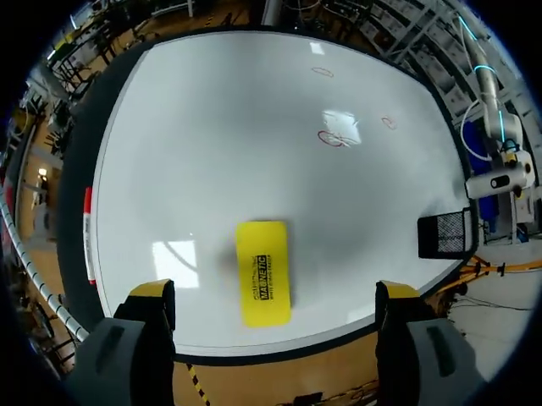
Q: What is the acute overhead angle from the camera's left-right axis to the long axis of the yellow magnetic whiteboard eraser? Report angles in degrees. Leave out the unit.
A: 87
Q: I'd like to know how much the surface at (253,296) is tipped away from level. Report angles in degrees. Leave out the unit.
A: 2
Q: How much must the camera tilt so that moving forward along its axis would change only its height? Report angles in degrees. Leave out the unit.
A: 13
